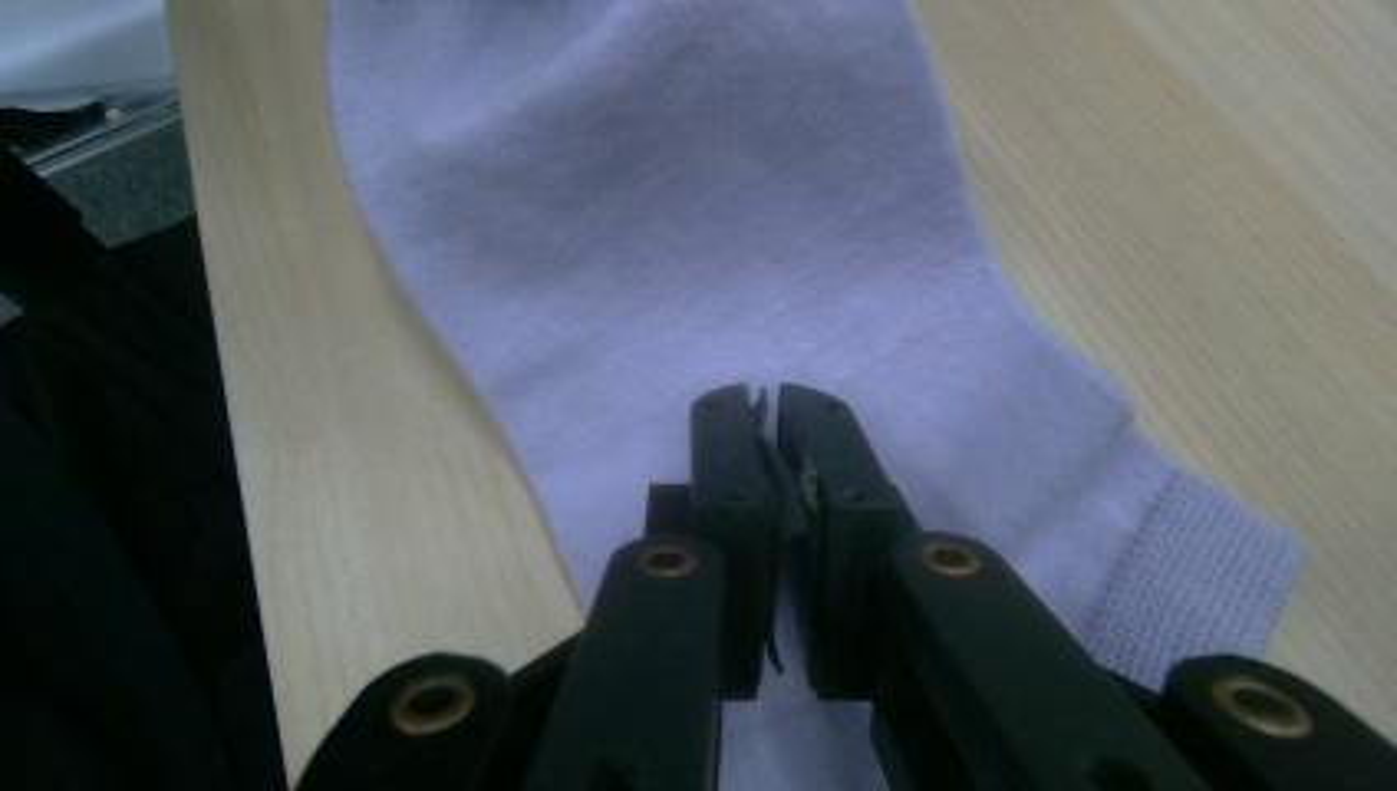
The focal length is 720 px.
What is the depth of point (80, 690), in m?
0.199
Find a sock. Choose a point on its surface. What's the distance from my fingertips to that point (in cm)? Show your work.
Where the fingertips would meet: at (753, 450), depth ≈ 11.2 cm
Sock: at (657, 173), depth ≈ 12.2 cm
Ahead = object depth − fingertip depth = 12.2 − 11.2 = 1.0 cm
Right of the fingertips ≈ -1.6 cm
Down from the fingertips ≈ -4.7 cm
Straight-line distance = √(ahead² + right² + down²) = √(1.0² + (-1.6)² + (-4.7)²) = 5.1 cm
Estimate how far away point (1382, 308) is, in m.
0.116
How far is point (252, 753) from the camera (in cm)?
20.3
